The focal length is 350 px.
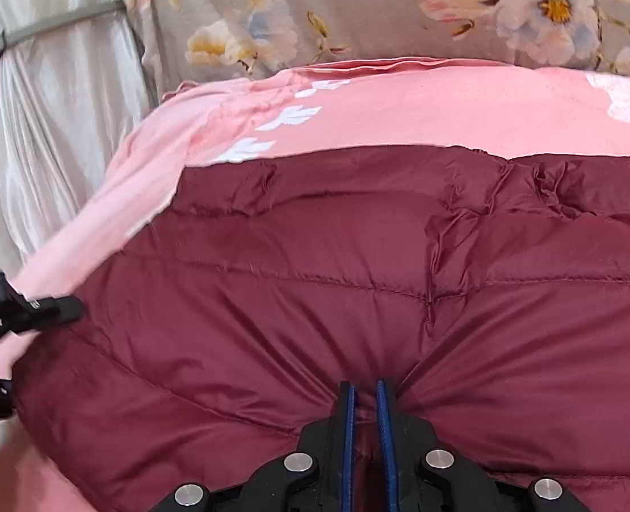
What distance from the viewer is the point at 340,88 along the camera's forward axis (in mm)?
636

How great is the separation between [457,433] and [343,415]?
35 millimetres

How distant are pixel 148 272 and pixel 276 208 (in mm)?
82

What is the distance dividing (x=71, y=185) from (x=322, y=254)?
0.699 m

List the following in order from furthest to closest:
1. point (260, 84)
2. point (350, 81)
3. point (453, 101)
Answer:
1. point (260, 84)
2. point (350, 81)
3. point (453, 101)

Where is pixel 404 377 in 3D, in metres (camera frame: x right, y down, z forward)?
(0.030, 0.041, 0.110)

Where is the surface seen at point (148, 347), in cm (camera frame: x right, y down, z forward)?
(-7.8, 3.9, 14.5)

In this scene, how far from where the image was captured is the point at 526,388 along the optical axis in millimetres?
85

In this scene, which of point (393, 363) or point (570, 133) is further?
point (570, 133)

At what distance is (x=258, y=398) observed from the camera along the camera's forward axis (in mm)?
119

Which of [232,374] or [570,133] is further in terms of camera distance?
[570,133]

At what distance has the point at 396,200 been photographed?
166mm

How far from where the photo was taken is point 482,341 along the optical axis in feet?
0.330

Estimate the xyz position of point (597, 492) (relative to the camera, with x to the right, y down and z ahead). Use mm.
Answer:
(75, 62, 55)

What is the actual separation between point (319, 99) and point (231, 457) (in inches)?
24.92

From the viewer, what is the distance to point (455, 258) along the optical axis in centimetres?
13.0

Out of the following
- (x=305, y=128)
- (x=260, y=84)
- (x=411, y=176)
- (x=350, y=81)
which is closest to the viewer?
(x=411, y=176)

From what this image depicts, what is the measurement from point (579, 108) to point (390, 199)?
1.412 ft

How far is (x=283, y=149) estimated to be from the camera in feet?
1.527

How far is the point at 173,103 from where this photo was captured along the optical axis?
0.720 meters

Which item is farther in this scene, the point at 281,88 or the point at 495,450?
the point at 281,88

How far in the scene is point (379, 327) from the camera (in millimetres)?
123

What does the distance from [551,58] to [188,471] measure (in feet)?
2.639
